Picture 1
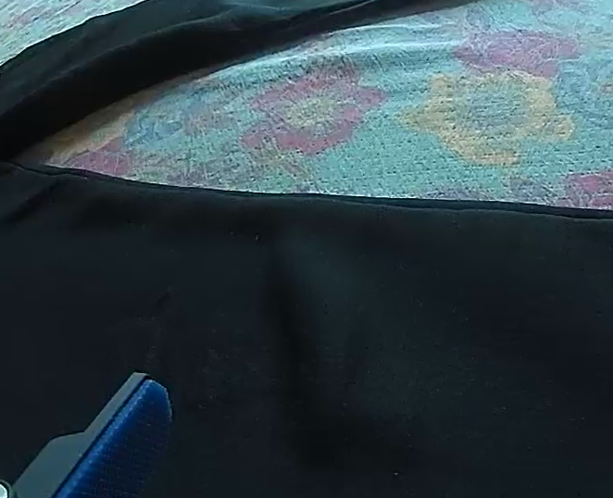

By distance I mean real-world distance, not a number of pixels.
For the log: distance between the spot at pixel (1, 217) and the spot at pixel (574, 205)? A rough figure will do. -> 13 in
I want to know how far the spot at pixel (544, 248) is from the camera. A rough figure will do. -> 8 in
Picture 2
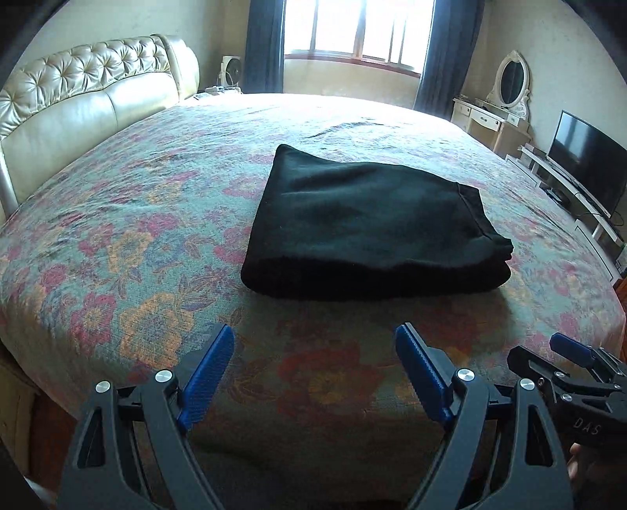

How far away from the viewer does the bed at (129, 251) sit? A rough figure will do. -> 9 in
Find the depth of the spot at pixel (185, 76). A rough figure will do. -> 43 in
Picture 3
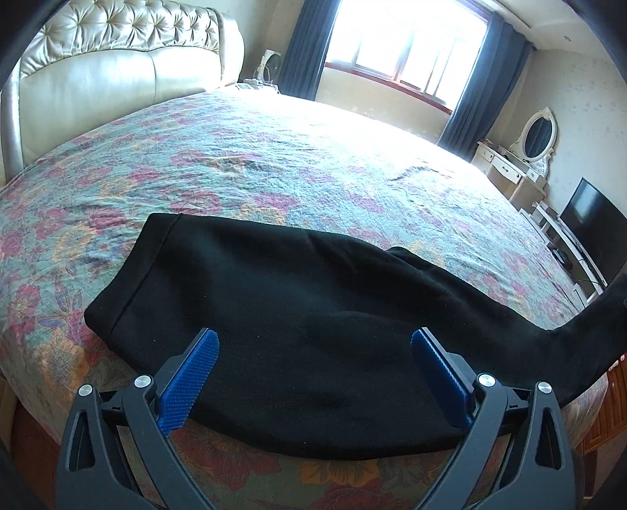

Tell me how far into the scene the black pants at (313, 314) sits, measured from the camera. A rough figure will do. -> 7 in
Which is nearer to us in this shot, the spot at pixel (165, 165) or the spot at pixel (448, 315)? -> the spot at pixel (448, 315)
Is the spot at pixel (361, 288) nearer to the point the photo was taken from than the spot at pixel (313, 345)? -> no
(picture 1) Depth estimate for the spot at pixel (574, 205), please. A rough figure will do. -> 8 in
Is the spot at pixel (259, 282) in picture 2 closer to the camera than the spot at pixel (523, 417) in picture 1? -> no
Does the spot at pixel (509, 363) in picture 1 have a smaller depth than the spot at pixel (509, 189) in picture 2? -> yes
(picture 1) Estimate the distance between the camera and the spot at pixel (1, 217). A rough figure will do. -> 13 in
